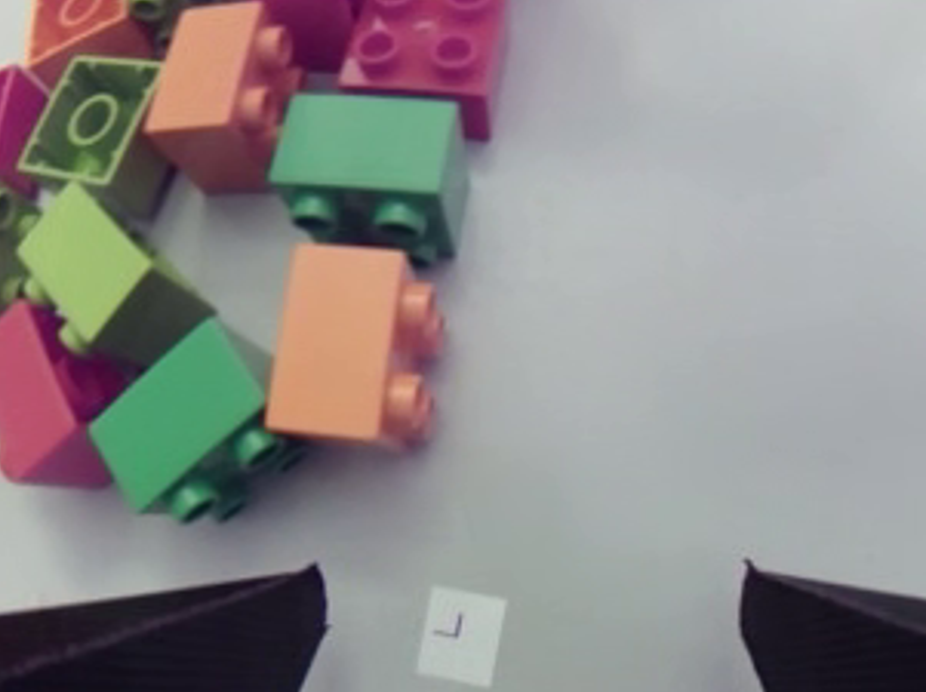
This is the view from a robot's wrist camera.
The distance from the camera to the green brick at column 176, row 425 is 0.11 metres.
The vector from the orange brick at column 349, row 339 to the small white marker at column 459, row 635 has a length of 0.06 metres.
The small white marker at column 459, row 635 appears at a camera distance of 0.13 metres.
